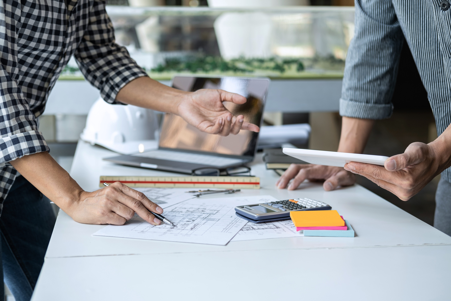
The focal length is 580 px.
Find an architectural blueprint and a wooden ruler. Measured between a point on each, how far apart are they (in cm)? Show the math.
Architectural blueprint: pixel (191, 222), depth ≈ 89.5 cm
Wooden ruler: pixel (184, 182), depth ≈ 109.7 cm
Gap across the image ≈ 5.7 cm
Depth gap = 109.7 - 89.5 = 20.2 cm
Total distance = √(gap across the image² + depth gap²) = √(5.7² + 20.2²) = 21.0 cm
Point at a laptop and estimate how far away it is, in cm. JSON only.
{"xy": [202, 144], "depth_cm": 139.2}
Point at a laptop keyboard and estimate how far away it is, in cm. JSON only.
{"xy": [190, 157], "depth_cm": 134.4}
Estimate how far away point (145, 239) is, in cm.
83.6
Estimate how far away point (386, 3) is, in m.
1.10
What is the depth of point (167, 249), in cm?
81.0
